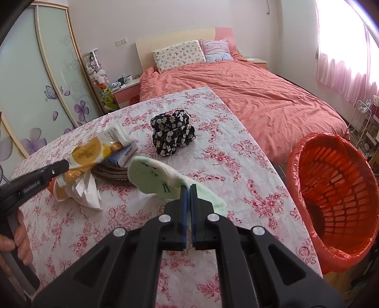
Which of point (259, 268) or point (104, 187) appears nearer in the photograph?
point (259, 268)

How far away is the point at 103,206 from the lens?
0.182 metres

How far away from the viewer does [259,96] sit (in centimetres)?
89.1

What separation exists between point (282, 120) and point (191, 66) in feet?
4.905

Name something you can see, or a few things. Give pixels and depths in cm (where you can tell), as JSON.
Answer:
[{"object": "orange bin", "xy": [331, 190]}, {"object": "bed", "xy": [260, 99], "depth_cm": 84.3}, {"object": "green sock", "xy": [156, 178], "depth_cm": 13.9}, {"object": "table", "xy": [236, 166], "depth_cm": 19.9}]

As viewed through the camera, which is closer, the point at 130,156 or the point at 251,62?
the point at 130,156

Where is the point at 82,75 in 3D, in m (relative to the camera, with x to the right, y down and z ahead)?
(-1.607, -1.185, 1.499)

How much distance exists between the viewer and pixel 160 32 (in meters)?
1.537

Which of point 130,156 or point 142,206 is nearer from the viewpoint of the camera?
point 142,206

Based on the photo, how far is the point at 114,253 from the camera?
0.160 ft

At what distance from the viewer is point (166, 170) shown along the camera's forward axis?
127 millimetres

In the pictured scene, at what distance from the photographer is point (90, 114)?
1722 mm

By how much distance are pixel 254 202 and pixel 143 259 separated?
148mm

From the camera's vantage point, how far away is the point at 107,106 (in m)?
1.940

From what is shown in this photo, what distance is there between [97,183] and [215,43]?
7.651 ft

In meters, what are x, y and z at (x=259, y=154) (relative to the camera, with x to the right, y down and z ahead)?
(0.109, -0.001, 0.206)

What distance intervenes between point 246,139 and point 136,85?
6.162 feet

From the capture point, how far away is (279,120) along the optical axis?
2.083ft
